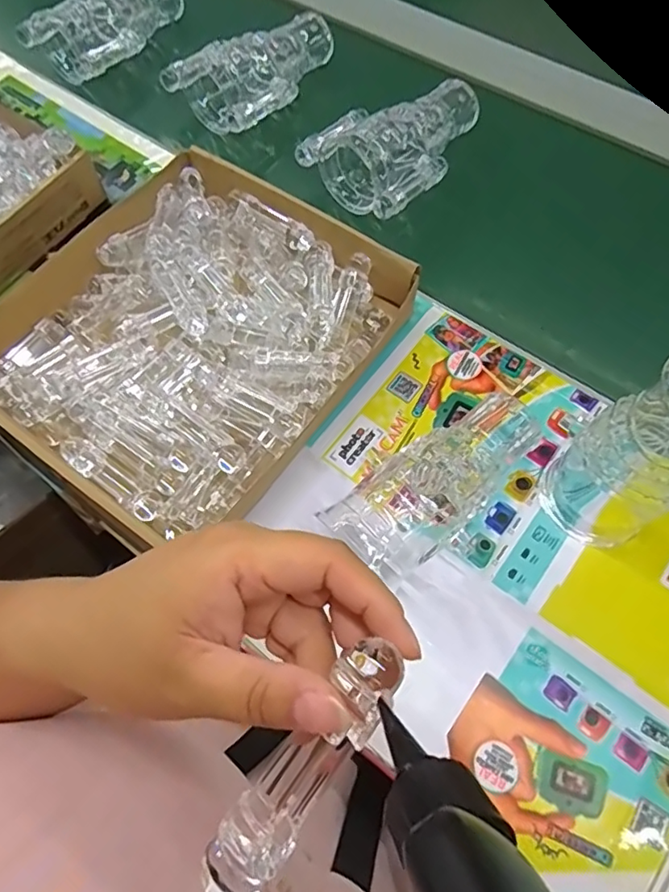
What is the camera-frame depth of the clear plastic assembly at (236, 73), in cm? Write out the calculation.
Edges: (190, 106), (331, 32)
True span across the line of sight ≈ 18.1 cm
Span in pixels = √((331 - 190)² + (106 - 32)²) = 159 px
Focal length ≈ 560 px
Depth = focal length · true span / span in pixels = 560 · 18.1 / 159 = 63.7 cm
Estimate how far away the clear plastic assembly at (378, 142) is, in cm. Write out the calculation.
Edges: (327, 190), (478, 98)
True span across the line of sight ≈ 18.2 cm
Span in pixels = √((478 - 327)² + (190 - 98)²) = 177 px
Depth = focal length · true span / span in pixels = 560 · 18.2 / 177 = 57.6 cm
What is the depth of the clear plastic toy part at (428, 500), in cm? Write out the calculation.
Edges: (354, 552), (528, 414)
True span across the line of sight ≈ 16.4 cm
Span in pixels = √((528 - 354)² + (552 - 414)²) = 222 px
Depth = focal length · true span / span in pixels = 560 · 16.4 / 222 = 41.4 cm
